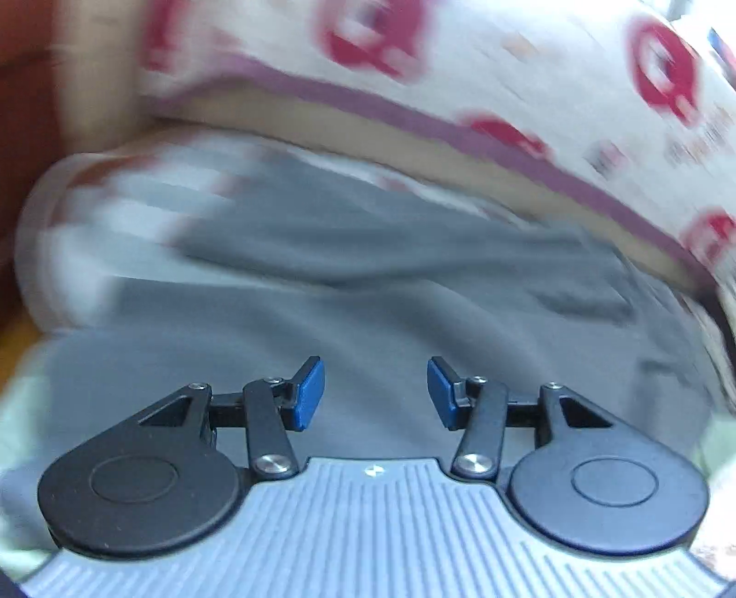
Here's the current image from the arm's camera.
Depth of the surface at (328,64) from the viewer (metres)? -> around 0.539 m
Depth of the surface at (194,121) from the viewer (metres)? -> around 0.644 m
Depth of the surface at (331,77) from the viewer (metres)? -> around 0.559 m
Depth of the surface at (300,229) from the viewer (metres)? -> around 0.422 m
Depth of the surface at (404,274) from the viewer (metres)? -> around 0.397 m
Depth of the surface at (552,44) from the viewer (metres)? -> around 0.433 m
